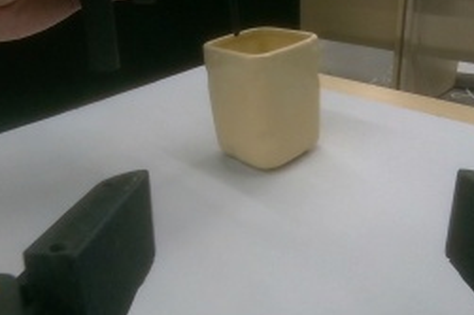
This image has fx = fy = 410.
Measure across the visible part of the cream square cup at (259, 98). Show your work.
Physical size ≈ 9.8 cm
Edges: (210, 98), (318, 98)
Size in pixels = 318 − 210 = 108 px
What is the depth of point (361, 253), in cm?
28.3
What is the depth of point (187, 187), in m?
0.373
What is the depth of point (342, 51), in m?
2.234
